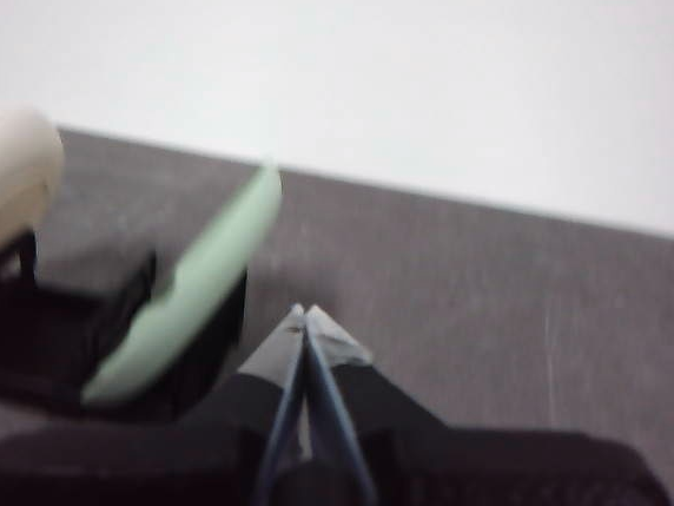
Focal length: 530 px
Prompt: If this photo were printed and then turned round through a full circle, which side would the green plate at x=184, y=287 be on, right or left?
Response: left

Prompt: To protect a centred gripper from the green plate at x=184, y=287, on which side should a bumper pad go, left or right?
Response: left

